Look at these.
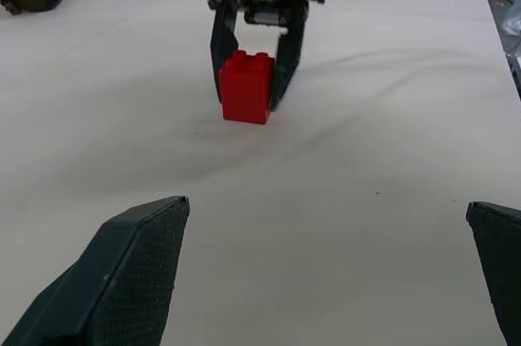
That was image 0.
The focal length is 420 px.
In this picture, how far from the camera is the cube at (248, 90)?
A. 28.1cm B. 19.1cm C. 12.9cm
A
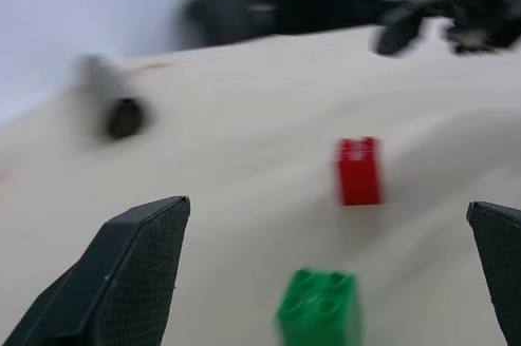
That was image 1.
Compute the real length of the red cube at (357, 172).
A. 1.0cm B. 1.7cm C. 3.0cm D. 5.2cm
D
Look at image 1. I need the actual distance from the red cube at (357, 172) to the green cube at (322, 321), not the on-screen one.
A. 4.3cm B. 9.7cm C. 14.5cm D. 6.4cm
C
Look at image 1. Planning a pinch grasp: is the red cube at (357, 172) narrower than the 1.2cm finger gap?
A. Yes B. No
B
